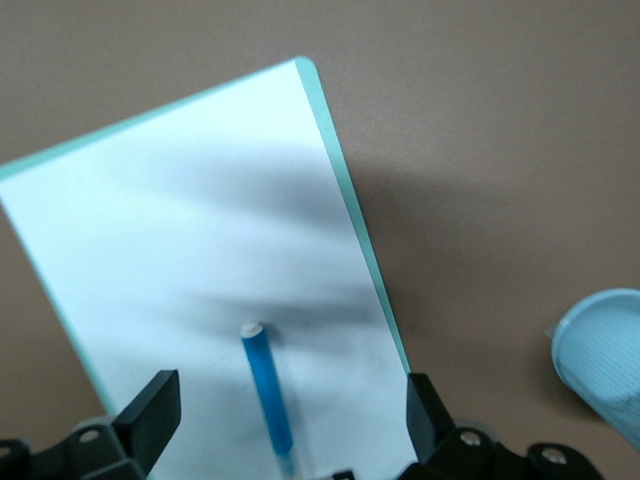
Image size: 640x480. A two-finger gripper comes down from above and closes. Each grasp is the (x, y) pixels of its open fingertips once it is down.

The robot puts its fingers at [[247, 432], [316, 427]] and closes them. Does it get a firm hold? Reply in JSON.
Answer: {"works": true}

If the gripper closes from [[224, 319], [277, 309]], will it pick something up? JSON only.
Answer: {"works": false, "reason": "misses"}

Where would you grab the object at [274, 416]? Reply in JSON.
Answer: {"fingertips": [[245, 392], [296, 383]]}

